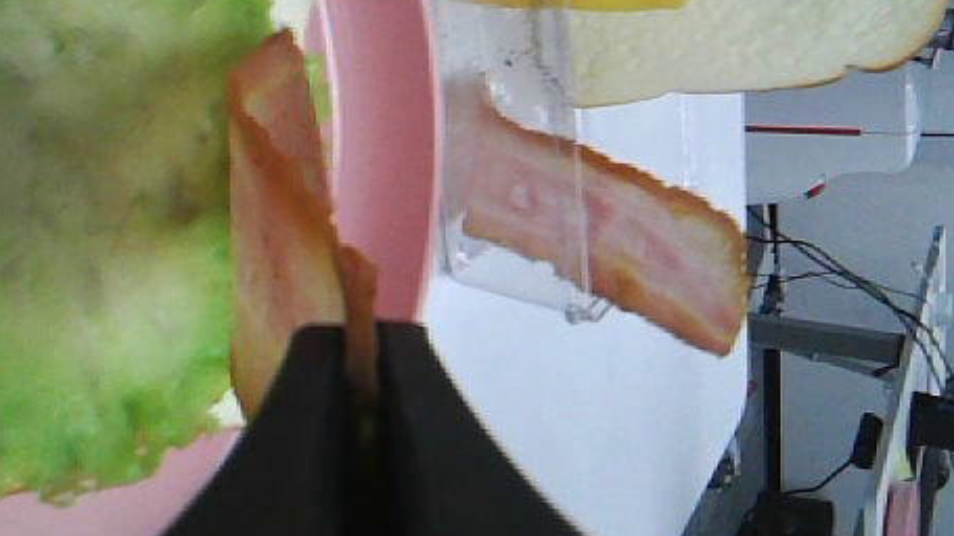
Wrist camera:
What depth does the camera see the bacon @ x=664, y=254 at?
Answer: 28.6 cm
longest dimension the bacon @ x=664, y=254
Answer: 9.2 cm
